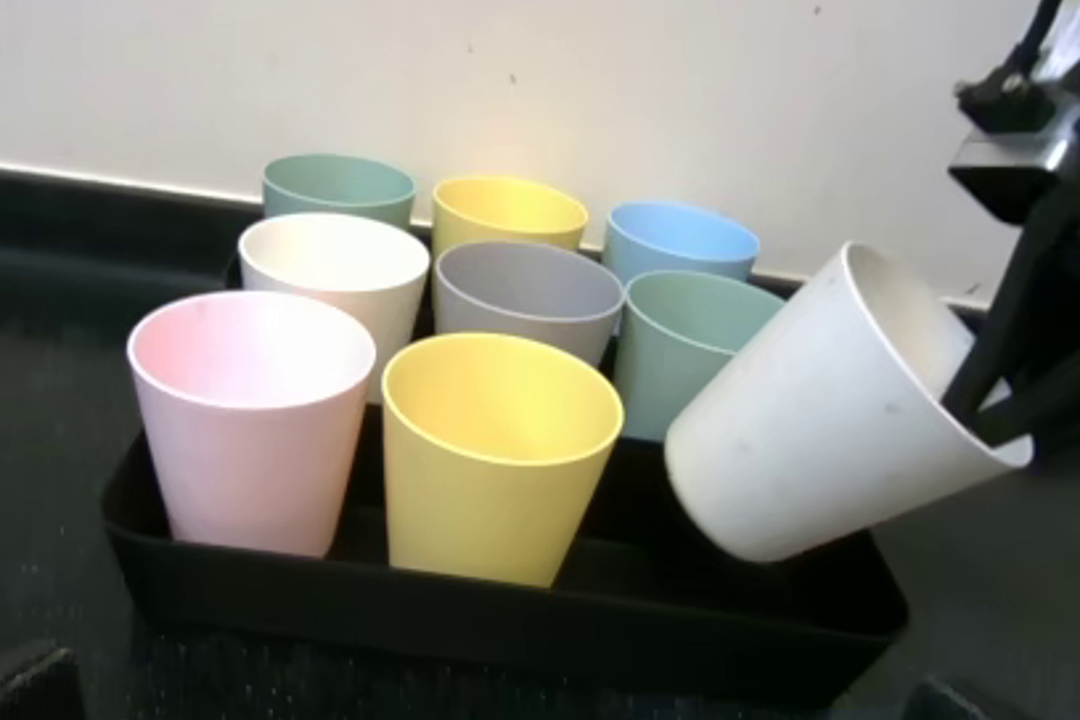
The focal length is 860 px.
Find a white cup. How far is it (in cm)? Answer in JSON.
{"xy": [821, 411], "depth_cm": 24.4}
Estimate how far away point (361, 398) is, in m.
0.285
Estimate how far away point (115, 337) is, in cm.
45.5
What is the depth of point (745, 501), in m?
0.272
